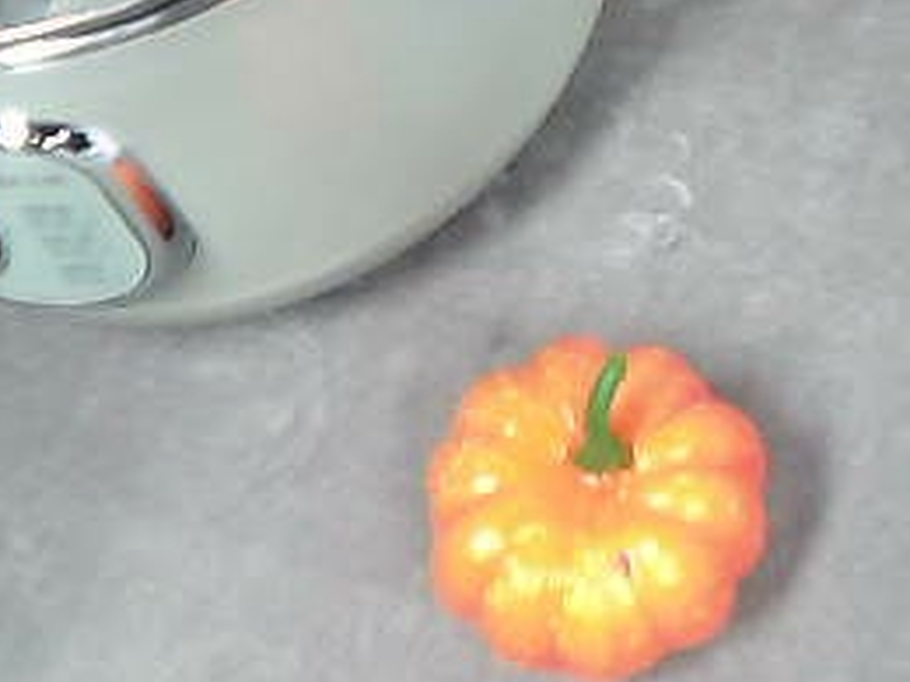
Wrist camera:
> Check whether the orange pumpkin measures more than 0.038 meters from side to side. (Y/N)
Y
